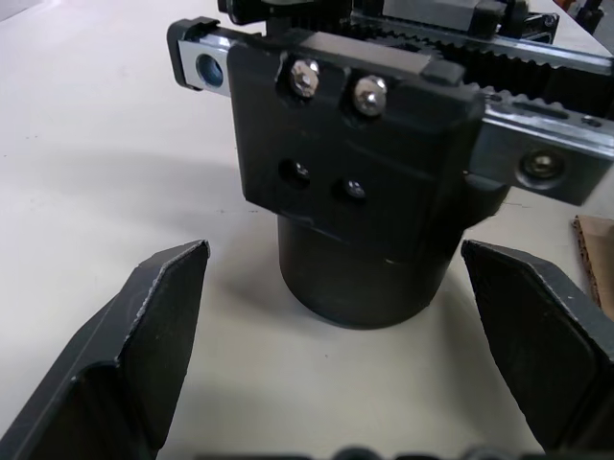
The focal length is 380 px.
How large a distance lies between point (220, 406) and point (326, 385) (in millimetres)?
24

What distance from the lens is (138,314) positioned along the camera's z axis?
6.3cm

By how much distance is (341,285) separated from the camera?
0.288 ft

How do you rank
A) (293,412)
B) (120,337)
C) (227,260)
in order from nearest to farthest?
(120,337) < (293,412) < (227,260)

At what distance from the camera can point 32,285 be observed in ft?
0.332

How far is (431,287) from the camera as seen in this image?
94 millimetres

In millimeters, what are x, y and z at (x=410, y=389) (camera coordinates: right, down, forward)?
(23, 37, 86)

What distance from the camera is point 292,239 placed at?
9.0cm

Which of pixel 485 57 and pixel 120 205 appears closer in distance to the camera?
pixel 485 57

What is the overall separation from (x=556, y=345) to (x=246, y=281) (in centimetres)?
7.3

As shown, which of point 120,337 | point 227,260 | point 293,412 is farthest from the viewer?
point 227,260

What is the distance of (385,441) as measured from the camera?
0.078m

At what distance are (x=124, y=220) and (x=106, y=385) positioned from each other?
73 millimetres

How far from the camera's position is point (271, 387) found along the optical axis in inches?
3.35

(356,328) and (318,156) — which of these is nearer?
(318,156)

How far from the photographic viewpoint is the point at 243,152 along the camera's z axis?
0.227ft

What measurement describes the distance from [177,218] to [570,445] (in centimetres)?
11.1

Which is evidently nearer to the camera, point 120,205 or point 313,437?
point 313,437

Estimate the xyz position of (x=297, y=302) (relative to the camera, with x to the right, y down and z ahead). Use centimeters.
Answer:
(-0.3, 2.0, 10.3)

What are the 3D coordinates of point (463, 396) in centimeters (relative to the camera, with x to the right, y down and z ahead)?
(3.5, 3.8, 8.5)

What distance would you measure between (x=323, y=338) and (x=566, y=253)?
83 millimetres

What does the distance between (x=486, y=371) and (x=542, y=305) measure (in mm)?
30

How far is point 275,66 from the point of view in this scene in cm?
5.8
